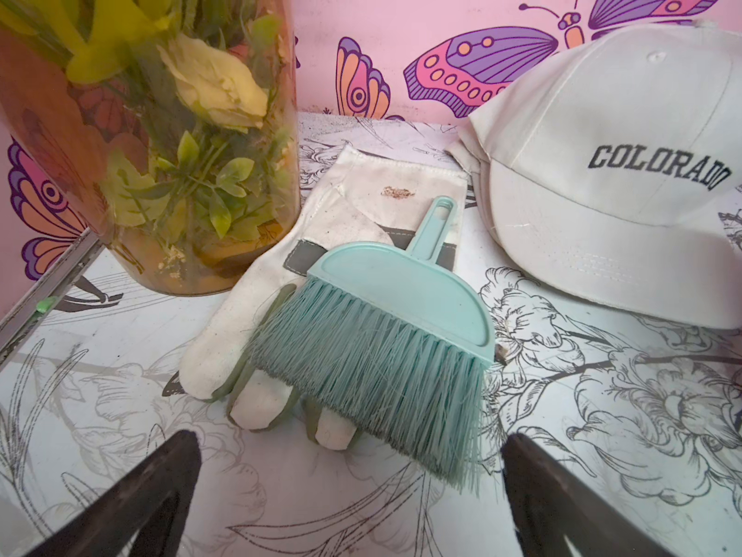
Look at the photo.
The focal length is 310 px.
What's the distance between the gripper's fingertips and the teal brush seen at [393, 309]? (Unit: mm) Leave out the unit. 104
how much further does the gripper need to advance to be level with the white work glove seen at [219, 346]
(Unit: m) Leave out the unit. 0.079
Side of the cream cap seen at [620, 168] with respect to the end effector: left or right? right
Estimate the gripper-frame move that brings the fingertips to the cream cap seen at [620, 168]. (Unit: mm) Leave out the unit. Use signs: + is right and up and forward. (178, 53, 151)
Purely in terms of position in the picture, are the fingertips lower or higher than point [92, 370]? lower
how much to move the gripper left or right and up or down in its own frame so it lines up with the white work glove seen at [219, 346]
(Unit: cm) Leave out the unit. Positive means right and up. (-7.5, -2.8)
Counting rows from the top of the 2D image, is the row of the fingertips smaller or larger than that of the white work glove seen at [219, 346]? larger
